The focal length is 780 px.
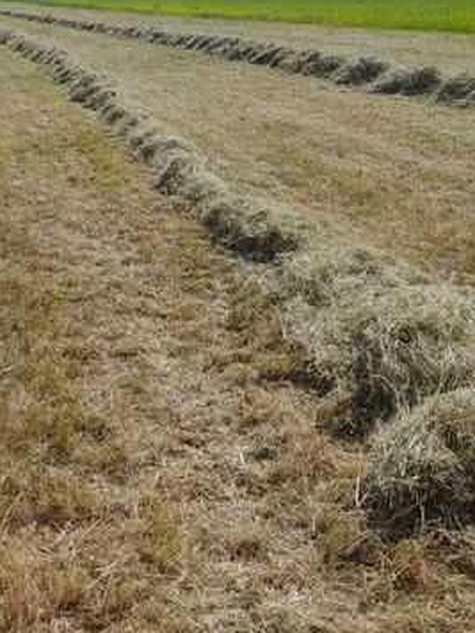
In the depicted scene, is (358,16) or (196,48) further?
(358,16)

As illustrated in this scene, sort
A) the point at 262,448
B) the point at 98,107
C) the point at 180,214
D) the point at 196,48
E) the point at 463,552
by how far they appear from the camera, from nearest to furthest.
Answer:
the point at 463,552
the point at 262,448
the point at 180,214
the point at 98,107
the point at 196,48

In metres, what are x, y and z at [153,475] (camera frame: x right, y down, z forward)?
(-0.41, 0.78, 3.93)

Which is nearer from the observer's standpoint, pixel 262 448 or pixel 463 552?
pixel 463 552

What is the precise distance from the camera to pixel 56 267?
6.80 metres

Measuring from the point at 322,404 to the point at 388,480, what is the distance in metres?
0.89

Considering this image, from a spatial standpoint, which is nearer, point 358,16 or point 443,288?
point 443,288

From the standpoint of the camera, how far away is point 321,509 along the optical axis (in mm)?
3611

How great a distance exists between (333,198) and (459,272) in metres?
2.49

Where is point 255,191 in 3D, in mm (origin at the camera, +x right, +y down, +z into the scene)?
(201, -1400, 8653)

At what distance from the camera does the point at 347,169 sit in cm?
971

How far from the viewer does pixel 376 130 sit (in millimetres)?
12009

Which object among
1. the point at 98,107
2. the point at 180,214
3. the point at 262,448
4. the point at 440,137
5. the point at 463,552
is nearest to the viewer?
the point at 463,552

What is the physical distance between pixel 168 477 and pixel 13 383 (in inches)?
56.2

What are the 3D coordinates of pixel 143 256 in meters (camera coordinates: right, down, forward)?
(-0.84, -0.54, 7.06)

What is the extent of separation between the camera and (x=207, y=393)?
470 cm

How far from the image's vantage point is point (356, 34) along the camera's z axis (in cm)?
2668

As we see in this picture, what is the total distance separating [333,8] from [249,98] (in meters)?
27.9

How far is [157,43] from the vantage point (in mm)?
28988

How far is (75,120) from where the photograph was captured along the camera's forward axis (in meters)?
13.4

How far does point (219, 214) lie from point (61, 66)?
1408 centimetres

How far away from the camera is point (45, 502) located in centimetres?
369

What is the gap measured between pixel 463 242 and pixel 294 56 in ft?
45.9
